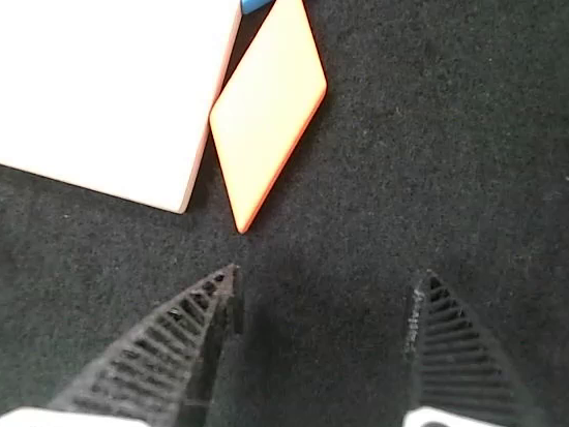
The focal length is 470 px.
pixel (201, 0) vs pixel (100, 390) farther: Pixel (201, 0).
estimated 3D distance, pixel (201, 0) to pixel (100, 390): 10.7 centimeters.
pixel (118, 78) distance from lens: 13.2 centimeters.
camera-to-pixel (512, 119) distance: 13.9 centimeters.
